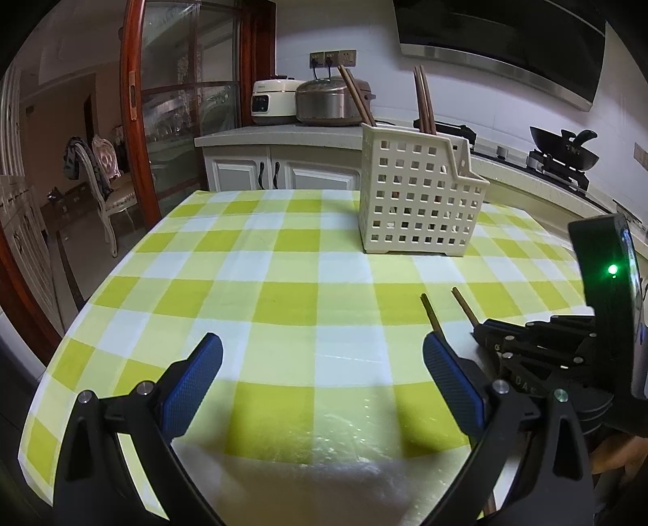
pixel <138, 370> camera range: 15.8 centimeters
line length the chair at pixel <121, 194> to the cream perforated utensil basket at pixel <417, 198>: 222.0 centimeters
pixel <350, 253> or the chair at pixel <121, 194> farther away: The chair at pixel <121, 194>
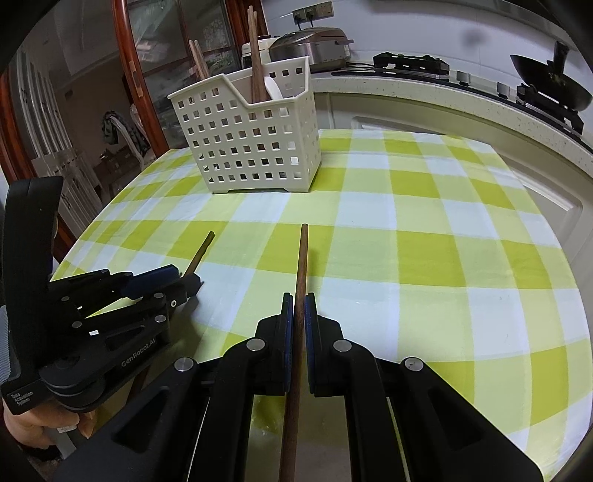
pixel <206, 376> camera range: 6.8 centimeters
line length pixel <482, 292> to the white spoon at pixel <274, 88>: 28.9 centimeters
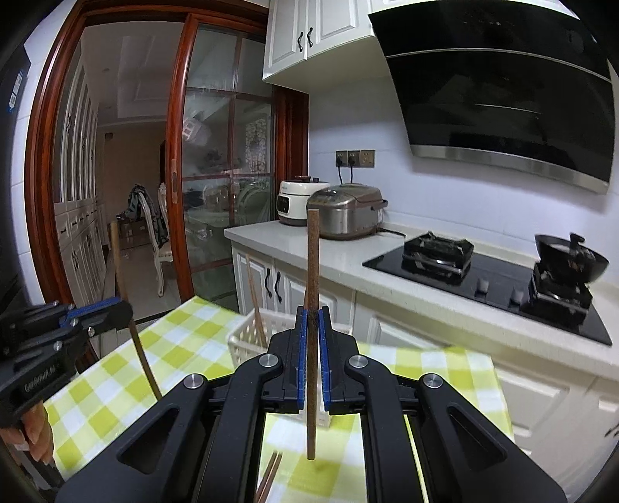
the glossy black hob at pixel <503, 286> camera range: 50.1 centimeters
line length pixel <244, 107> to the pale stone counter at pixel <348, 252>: 108.6 centimeters
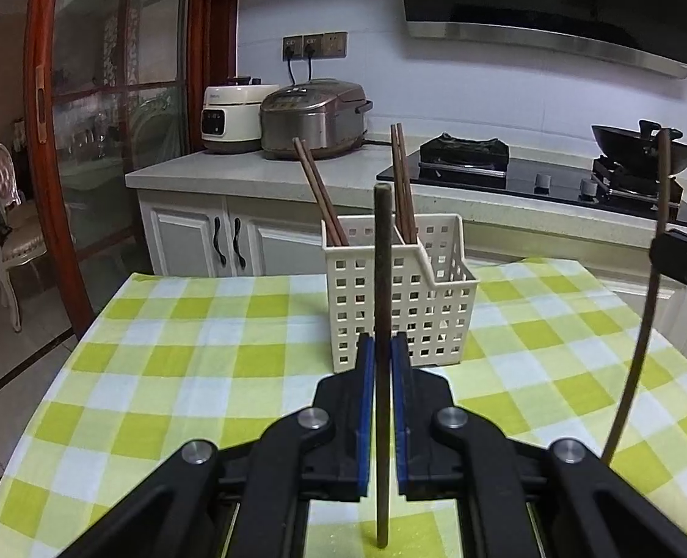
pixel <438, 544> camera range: 21.9 centimeters
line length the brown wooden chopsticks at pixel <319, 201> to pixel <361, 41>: 103.3 centimeters
